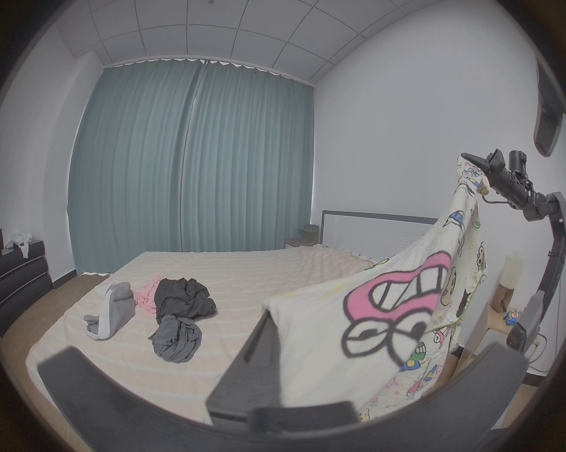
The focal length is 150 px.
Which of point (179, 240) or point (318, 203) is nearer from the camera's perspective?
point (179, 240)

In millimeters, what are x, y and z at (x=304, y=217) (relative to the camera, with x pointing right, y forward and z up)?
(311, 2156, 116)

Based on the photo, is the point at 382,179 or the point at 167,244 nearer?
the point at 382,179

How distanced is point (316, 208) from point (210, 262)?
4.807 feet

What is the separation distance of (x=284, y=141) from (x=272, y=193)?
731 millimetres

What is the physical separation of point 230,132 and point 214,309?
1838 mm

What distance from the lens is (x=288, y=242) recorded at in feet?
6.678

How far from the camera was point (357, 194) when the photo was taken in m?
1.369

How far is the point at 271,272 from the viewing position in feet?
3.443

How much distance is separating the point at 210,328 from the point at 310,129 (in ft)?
8.036

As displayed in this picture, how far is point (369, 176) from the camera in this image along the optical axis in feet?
4.027

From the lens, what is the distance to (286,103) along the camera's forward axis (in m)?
1.807

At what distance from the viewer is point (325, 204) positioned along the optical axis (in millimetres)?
1839

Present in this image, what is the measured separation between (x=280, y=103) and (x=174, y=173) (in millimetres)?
1666

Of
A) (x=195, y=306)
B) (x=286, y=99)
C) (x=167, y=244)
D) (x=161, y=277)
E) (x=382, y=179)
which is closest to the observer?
(x=195, y=306)

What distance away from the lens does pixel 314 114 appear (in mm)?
1978

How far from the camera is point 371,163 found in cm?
119.6

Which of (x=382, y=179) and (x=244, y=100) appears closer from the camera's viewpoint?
(x=382, y=179)

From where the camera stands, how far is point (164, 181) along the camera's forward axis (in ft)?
4.540

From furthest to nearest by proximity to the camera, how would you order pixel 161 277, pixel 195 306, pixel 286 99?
pixel 286 99 > pixel 161 277 > pixel 195 306

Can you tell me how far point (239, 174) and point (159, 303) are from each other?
1.578m

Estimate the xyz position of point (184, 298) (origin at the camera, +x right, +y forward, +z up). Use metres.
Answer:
(-0.402, 0.522, -0.297)

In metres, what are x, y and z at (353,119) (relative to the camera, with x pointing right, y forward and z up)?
(0.757, 1.321, 1.136)
